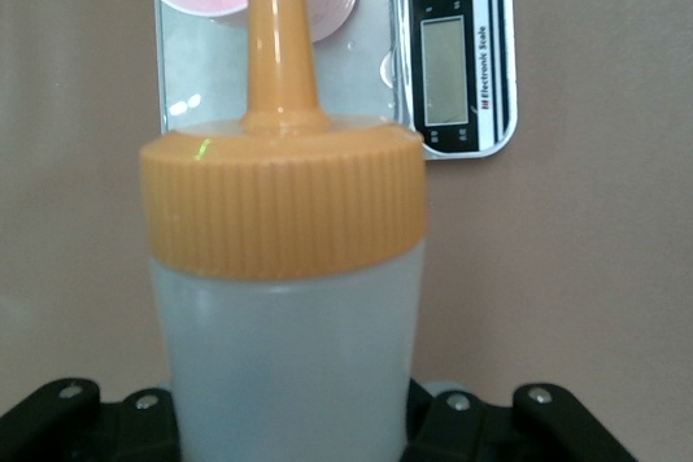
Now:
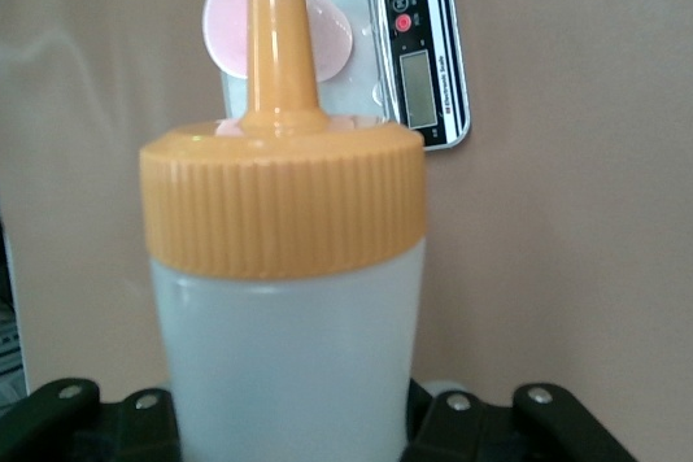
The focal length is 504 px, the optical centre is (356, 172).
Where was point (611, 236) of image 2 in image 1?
[692, 298]
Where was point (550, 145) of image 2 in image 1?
[619, 167]
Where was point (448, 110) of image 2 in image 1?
[485, 105]
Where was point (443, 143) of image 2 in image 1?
[473, 150]
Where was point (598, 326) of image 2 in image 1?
[661, 416]
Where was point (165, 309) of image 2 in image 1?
on the gripper
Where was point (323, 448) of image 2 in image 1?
moved
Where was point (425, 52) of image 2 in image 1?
[459, 19]
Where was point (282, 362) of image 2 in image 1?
moved
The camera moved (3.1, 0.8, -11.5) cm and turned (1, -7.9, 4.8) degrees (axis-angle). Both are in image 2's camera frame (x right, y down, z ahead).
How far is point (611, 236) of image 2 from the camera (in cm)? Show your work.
In image 1: (692, 298)
Lens distortion: small
Corrected for the turn = (692, 298) rotated by (-1, 7.9, -4.8) degrees = (817, 287)
Parallax in x = 817 - 611 = 206 px
Pixels from centre = 817 - 356 = 461 px
Depth = (focal length * move right - pixels from centre * move ahead) / parallax = (504 * 3.1 - 461 * (-11.5)) / 206 = (1562.4 - (-5301.5)) / 206 = 6863.9 / 206 = 33.3 cm
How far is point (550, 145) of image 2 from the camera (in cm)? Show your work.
In image 1: (619, 167)
Lens distortion: small
Corrected for the turn = (619, 167) rotated by (-1, 7.9, -4.8) degrees = (714, 149)
Parallax in x = 714 - 550 = 164 px
Pixels from centre = 714 - 356 = 358 px
Depth = (focal length * move right - pixels from centre * move ahead) / parallax = (504 * 3.1 - 358 * (-11.5)) / 164 = (1562.4 - (-4117)) / 164 = 5679.4 / 164 = 34.6 cm
